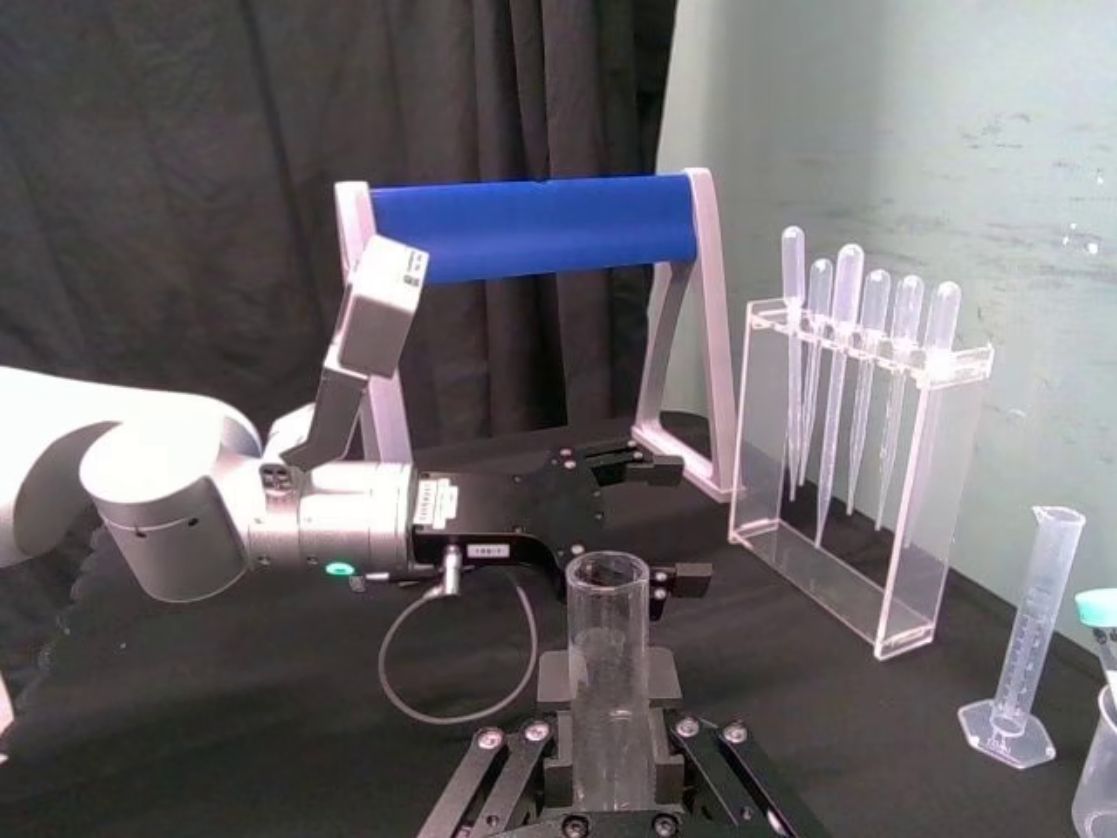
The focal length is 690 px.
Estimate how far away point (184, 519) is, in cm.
29.0
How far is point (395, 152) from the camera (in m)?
1.053
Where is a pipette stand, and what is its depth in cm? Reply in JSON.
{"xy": [894, 615], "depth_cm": 40.8}
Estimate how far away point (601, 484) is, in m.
0.394
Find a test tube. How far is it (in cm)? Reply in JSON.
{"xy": [625, 786], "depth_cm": 14.5}
